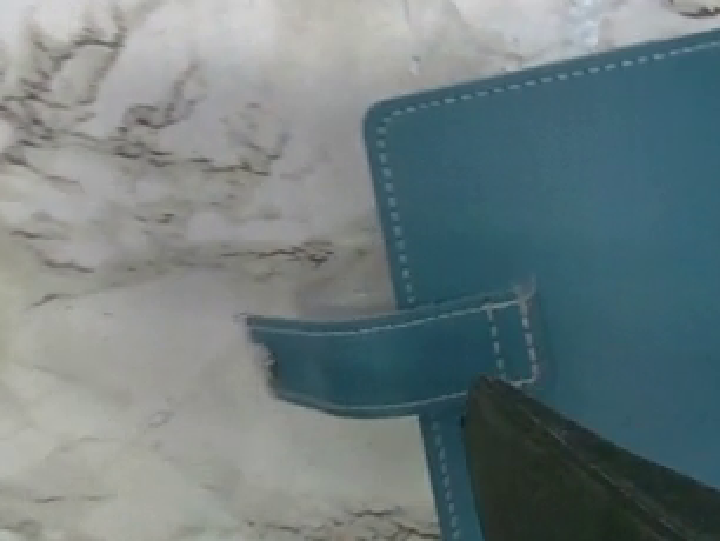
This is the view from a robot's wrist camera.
Camera distance of pixel (685, 539)?
A: 3.4 in
B: 6.8 in
C: 1.7 in
D: 0.9 in
Answer: A
Report the depth value at the card holder at pixel (603, 266).
A: 7.9 in
B: 5.1 in
Answer: A
Which one is farther, camera-wise: pixel (132, 509) or pixel (652, 499)?
A: pixel (132, 509)
B: pixel (652, 499)
Answer: A
Would you say pixel (31, 466) is behind pixel (135, 102), depth-wise, from the camera's view?
A: No
B: Yes
Answer: B
How much is the distance from pixel (31, 466) to the card holder at pixel (603, 266)?
A: 4.5 in
B: 7.5 in
Answer: B
Depth to pixel (100, 165), please.
A: 29.5 in
B: 6.0 in
C: 10.2 in
D: 17.3 in
Answer: C
Would pixel (302, 499) be more than 21 in from the camera in this shot?
A: No
B: Yes
Answer: A
